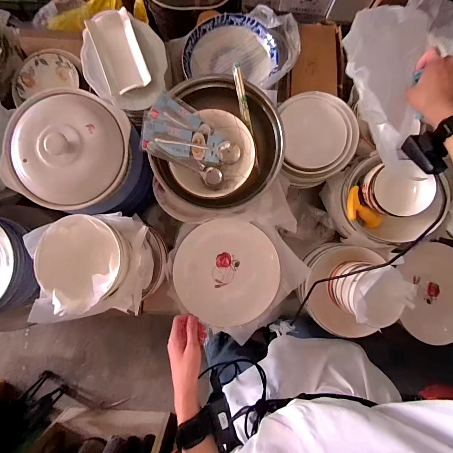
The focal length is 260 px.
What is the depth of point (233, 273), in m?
0.62
